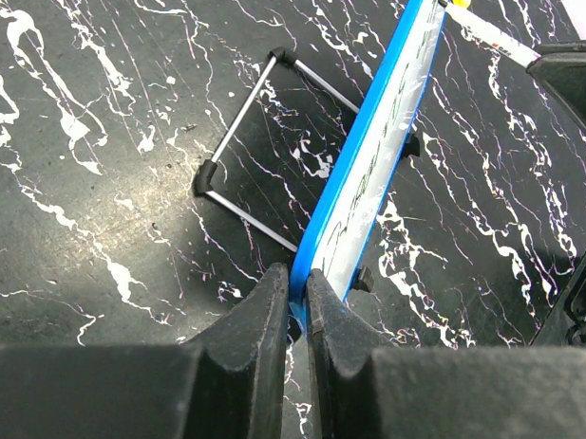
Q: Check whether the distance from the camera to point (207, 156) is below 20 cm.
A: Nope.
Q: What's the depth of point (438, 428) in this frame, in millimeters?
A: Approx. 29 mm.
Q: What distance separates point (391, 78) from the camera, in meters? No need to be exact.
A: Approx. 0.16 m.
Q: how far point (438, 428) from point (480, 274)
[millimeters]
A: Approx. 464 mm.
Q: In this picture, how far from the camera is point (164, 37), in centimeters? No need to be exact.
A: Approx. 32 cm.
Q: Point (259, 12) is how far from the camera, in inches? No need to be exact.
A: Approx. 14 in.
